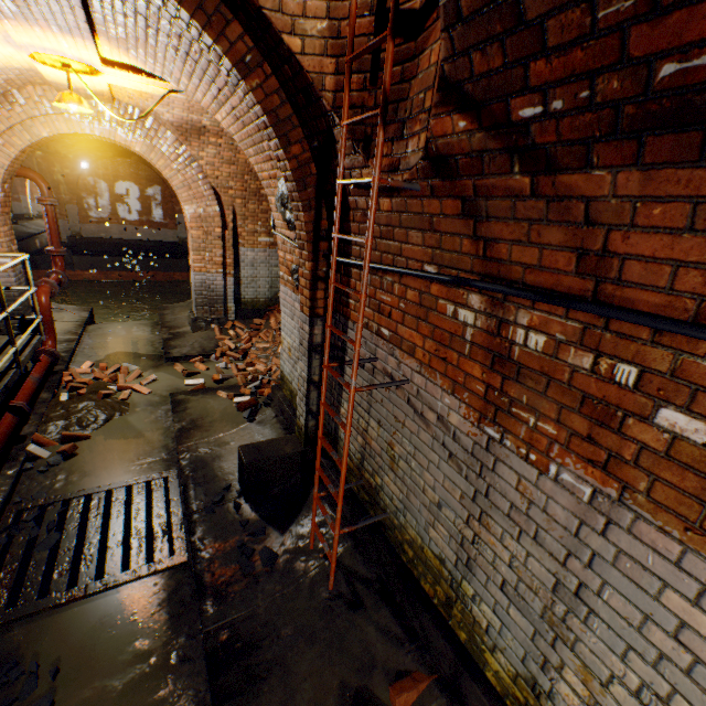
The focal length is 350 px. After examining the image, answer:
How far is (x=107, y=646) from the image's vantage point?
270cm

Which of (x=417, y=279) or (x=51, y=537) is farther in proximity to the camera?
(x=51, y=537)

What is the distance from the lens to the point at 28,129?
20.4 ft

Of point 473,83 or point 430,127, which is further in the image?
point 430,127

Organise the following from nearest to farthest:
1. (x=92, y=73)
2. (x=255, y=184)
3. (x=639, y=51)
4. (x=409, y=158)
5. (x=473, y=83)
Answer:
(x=639, y=51), (x=473, y=83), (x=409, y=158), (x=92, y=73), (x=255, y=184)

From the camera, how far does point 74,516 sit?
12.1ft

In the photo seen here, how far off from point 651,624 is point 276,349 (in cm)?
686

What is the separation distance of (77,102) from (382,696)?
23.7 feet

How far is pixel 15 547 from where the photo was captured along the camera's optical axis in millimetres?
3324

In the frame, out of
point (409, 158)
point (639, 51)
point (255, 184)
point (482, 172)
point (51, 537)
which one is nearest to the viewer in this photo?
point (639, 51)

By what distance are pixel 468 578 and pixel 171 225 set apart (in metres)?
23.2

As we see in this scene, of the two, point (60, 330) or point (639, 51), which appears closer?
point (639, 51)

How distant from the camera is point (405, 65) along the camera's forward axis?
2004 millimetres

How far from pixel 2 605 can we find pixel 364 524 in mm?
3007

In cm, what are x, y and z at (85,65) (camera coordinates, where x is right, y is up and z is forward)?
(-350, 376, 462)

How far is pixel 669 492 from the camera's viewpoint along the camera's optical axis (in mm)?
1253

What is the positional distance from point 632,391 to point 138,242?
77.7ft

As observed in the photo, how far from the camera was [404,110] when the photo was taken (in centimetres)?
206

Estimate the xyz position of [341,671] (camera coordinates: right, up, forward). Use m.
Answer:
(-0.08, -2.25, 2.49)

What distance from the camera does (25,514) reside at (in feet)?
12.0

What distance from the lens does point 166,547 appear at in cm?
348

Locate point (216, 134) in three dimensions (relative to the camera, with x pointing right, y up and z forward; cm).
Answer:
(-264, 425, 685)

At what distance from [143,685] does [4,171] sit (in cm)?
822
